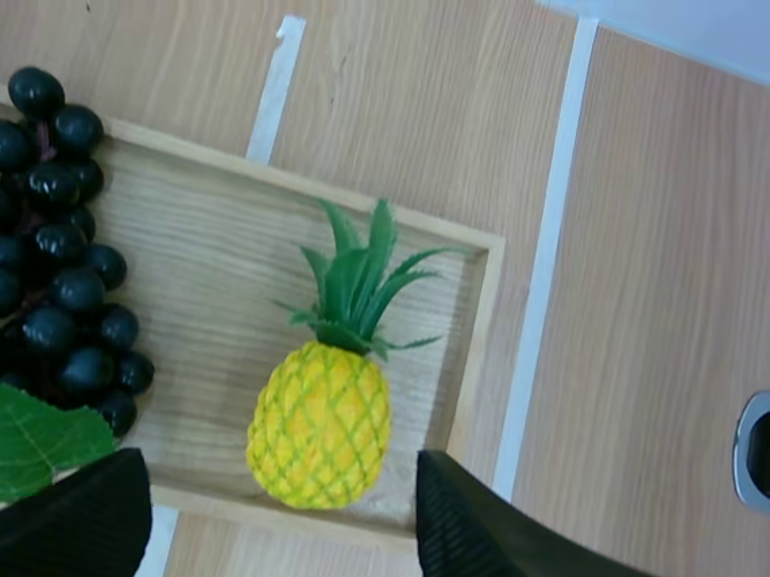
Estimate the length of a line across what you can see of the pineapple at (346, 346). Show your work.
Physical size: about 11.3 cm
Edges: (283, 501), (395, 231)
Apparent size = sqrt((395 - 283)^2 + (501 - 231)^2) = 292 px
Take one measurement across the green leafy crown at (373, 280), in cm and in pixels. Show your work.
Physical size: about 5.1 cm
Edges: (346, 348), (395, 230)
Apparent size = sqrt((395 - 346)^2 + (348 - 230)^2) = 128 px
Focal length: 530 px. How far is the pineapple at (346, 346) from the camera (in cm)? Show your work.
Depth = focal length * physical size / apparent size = 530 * 11.3 / 292 = 20.5 cm
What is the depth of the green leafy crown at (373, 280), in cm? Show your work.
Depth = focal length * physical size / apparent size = 530 * 5.1 / 128 = 21.1 cm
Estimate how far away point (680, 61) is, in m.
0.314
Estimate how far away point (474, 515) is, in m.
0.083
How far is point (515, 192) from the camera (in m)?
0.290
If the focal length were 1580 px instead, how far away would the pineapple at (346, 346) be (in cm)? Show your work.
Depth = focal length * physical size / apparent size = 1580 * 11.3 / 292 = 61.1 cm
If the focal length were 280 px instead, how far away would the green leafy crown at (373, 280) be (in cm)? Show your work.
Depth = focal length * physical size / apparent size = 280 * 5.1 / 128 = 11.2 cm
